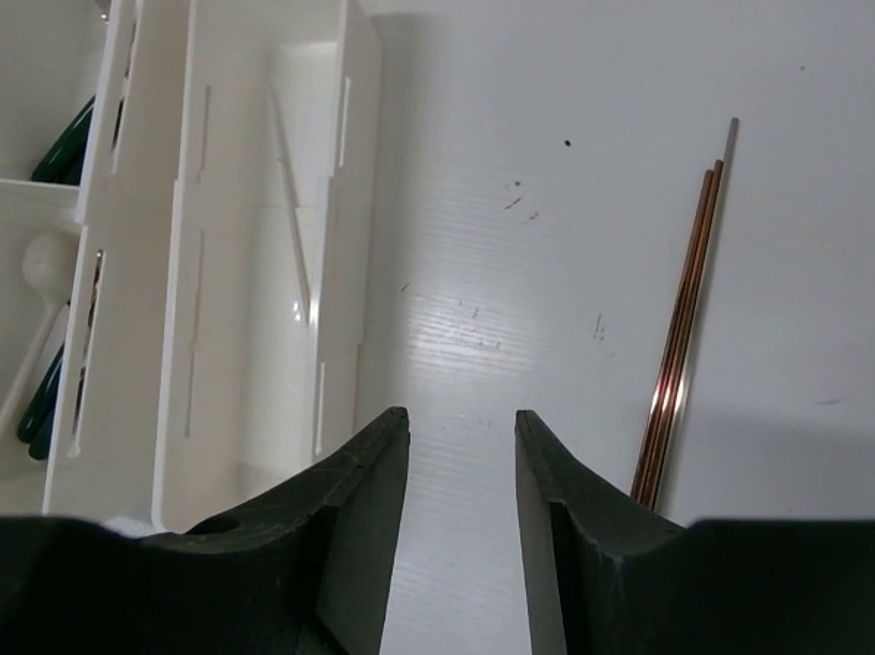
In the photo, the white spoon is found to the left of the gripper.
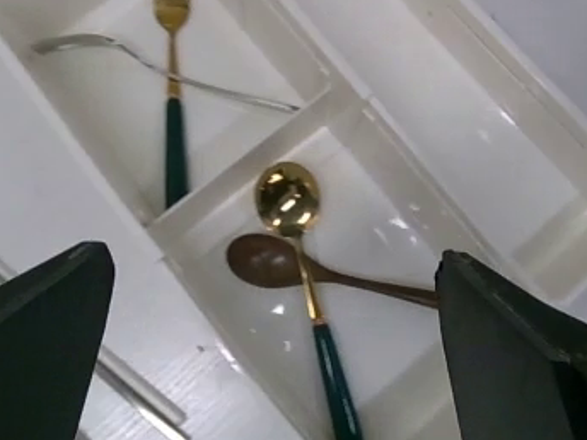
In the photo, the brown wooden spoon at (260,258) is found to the left of the gripper.
